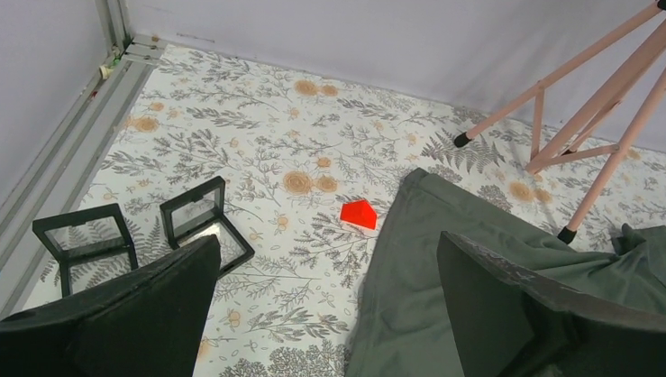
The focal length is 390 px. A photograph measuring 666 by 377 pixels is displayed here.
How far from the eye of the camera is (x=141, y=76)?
1.940 ft

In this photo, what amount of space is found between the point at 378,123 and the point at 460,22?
0.662 ft

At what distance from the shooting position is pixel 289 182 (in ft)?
1.716

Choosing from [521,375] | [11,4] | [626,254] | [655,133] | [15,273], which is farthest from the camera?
[655,133]

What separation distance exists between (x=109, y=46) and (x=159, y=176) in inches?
12.24

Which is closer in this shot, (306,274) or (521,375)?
(521,375)

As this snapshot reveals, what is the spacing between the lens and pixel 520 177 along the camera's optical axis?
634 mm

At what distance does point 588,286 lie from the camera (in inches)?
20.12

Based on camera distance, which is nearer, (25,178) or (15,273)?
(15,273)

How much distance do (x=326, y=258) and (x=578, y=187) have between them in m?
0.472

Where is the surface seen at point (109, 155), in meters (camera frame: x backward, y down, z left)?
(-0.486, -0.041, 0.281)

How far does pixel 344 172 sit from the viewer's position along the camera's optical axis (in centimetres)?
55.7

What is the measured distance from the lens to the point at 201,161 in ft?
1.679

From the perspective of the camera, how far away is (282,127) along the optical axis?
0.583 metres

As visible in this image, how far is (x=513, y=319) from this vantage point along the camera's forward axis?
0.281ft

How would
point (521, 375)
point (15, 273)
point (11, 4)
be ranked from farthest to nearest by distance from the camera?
point (11, 4), point (15, 273), point (521, 375)

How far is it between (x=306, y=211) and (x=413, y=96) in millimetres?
338

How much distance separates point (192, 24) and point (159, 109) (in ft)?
0.599

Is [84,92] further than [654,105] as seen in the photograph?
Yes

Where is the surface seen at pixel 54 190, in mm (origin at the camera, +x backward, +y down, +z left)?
(-454, 3, 329)

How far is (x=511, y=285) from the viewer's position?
89mm

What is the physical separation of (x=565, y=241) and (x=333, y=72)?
0.460 m

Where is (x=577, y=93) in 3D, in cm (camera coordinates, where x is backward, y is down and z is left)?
(-70.3, -17.4, -44.7)
